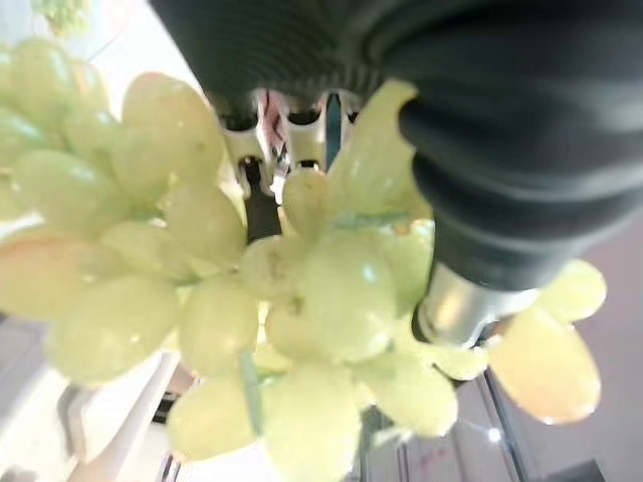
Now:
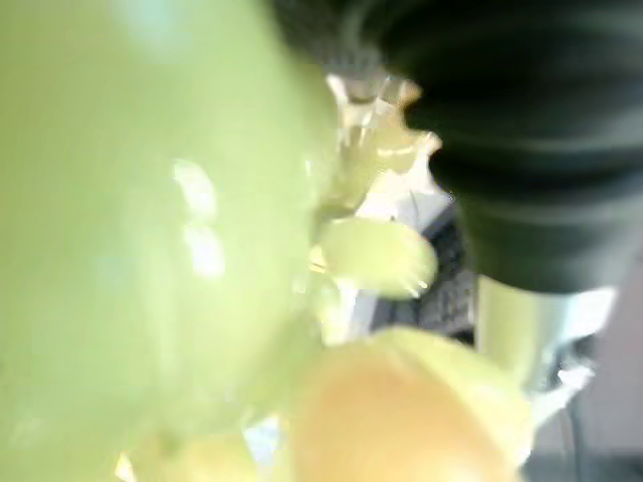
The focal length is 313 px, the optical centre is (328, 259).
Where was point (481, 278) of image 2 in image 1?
on the gripper
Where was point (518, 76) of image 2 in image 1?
on the gripper
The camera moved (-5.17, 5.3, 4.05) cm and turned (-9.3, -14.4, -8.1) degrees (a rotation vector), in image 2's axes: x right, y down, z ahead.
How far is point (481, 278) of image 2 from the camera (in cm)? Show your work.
In image 1: it moves with the camera, so can't triangulate
Estimated depth ≈ 7.0 cm
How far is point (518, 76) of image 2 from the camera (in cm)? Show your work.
In image 1: it moves with the camera, so can't triangulate
Estimated depth ≈ 3.9 cm
